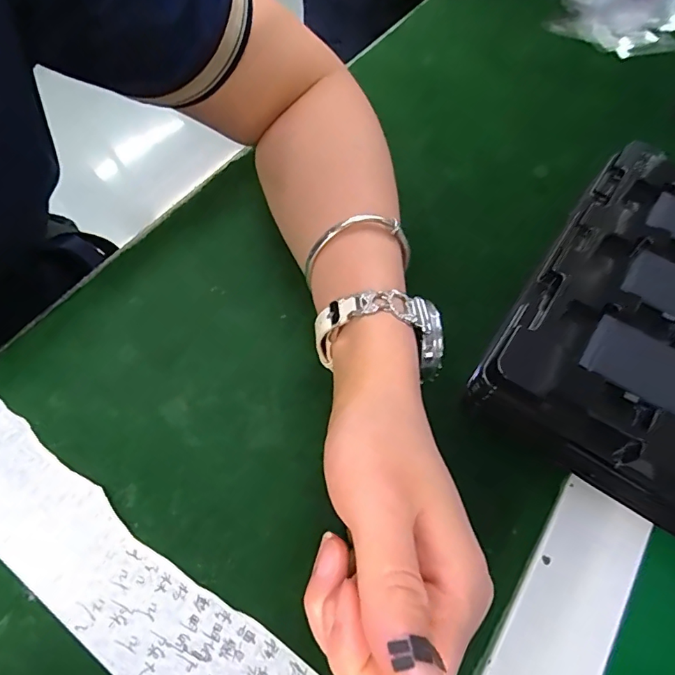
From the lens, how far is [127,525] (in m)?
0.22

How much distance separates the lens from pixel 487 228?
33.6cm

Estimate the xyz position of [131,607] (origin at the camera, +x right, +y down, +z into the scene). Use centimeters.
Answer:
(-9.3, 12.1, 20.4)

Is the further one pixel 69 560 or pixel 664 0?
pixel 664 0

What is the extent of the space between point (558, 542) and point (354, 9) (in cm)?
74.3

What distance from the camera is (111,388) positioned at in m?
0.26

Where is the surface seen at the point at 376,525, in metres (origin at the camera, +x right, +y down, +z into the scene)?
(0.012, 0.059, 0.149)

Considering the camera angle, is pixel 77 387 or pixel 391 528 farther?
pixel 77 387

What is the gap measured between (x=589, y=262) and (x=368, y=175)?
0.436 ft

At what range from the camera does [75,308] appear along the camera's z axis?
0.28 meters

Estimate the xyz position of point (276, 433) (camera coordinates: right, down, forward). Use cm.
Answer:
(-3.3, 5.1, 24.8)

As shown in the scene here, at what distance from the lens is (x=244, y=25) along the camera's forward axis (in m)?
0.24

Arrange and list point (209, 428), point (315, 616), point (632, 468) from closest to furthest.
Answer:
point (315, 616)
point (632, 468)
point (209, 428)

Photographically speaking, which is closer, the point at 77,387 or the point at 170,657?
the point at 170,657

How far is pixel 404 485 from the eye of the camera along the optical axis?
16.1cm

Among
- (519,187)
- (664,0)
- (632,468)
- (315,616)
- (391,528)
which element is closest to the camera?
(391,528)

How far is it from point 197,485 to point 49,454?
3.19 inches

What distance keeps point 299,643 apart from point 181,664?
0.05m

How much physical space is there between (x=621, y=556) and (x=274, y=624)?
16.0 cm

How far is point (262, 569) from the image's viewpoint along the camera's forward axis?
0.22 metres

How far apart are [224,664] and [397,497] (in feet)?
0.38

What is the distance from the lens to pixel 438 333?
0.24 metres

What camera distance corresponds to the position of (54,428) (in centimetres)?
24.1
